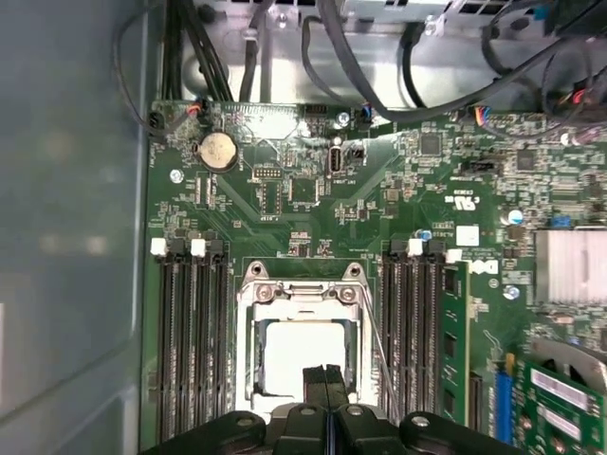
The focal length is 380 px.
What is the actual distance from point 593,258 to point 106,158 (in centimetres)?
26.3

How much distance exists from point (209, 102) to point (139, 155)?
4.8cm

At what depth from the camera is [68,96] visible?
0.453 feet

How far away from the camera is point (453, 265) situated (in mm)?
199

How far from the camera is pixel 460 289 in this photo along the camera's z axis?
19.1 centimetres

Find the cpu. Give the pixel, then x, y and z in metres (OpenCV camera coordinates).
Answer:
(302, 357), at (0.000, 0.068, 0.203)

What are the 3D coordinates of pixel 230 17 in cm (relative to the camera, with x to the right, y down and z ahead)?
(-4.4, -13.4, 23.3)

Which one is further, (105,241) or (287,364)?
(287,364)

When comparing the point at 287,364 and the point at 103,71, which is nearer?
the point at 103,71

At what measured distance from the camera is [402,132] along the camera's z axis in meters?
0.220

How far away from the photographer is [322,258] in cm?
21.5

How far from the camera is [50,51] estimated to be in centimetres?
12.7

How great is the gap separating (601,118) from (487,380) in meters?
0.171

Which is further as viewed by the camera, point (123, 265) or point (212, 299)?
point (212, 299)

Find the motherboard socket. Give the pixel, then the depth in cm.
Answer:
(302, 289), 20.7 cm

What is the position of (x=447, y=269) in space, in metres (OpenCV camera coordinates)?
(0.079, 0.021, 0.205)

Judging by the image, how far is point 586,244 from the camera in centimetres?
21.3

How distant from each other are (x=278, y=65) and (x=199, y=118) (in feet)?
0.213

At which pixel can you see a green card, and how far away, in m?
(555, 404), 0.173 m

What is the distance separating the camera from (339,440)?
0.104 m
